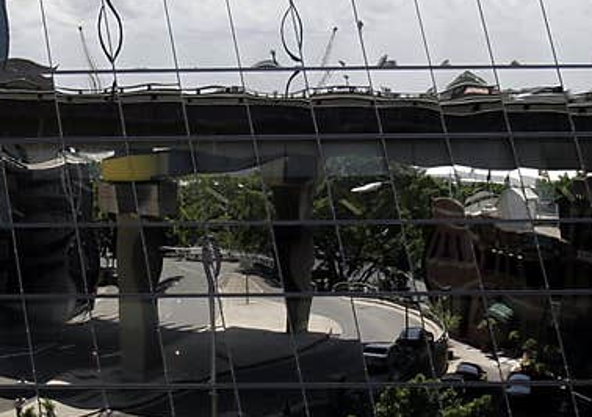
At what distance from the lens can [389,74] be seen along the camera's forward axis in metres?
18.5

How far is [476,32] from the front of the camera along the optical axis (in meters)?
18.8

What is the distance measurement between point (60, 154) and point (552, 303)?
11120 millimetres

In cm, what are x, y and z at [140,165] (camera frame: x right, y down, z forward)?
(-343, -94, 1837)

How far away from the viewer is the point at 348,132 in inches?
726

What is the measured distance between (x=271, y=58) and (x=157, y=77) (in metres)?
2.53

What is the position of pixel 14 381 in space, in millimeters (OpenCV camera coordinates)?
(-6181, 3802, 18027)

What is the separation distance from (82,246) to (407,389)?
7696mm

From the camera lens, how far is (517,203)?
18459 mm

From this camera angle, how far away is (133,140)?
18392mm

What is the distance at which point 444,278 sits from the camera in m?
18.2

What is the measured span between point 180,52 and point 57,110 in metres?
3.00

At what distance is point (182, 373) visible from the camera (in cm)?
1798

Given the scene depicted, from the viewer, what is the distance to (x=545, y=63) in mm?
18766

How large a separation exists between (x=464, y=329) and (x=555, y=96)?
5.43 m

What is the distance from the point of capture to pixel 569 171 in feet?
61.1

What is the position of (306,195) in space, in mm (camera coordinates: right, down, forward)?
(205, -277, 18424)

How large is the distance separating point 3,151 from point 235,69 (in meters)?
5.43
